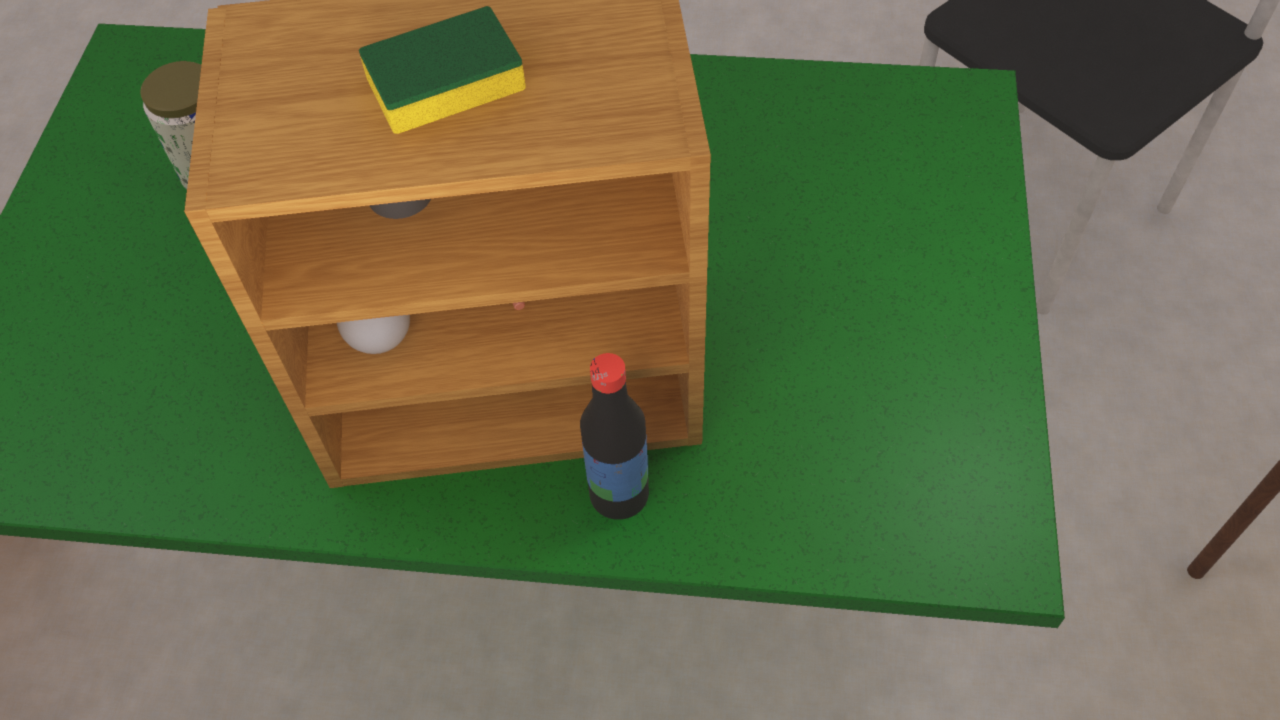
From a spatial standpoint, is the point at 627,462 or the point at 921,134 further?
the point at 921,134

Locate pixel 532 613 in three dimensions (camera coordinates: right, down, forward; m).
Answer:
(-0.180, 0.425, 2.028)

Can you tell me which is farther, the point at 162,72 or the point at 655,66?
the point at 162,72

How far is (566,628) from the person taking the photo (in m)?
2.012

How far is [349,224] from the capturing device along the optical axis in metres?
1.043

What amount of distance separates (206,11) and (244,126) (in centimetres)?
219.8

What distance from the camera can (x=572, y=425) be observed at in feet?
4.093

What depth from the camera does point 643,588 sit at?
1.183 meters

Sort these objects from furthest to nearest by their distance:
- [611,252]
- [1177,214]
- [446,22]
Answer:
[1177,214]
[611,252]
[446,22]

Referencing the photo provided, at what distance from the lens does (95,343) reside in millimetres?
1340

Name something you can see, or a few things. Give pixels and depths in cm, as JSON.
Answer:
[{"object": "bottle", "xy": [614, 442], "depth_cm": 108.1}]

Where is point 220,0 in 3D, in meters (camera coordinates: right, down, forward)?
(-1.006, -0.862, 2.905)

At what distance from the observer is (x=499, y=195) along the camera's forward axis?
105.6cm

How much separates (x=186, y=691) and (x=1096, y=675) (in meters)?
1.472

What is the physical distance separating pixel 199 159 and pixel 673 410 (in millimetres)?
545

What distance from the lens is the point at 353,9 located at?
0.987 metres

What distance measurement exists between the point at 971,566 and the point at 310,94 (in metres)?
0.738

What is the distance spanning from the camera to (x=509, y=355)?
1.130 metres
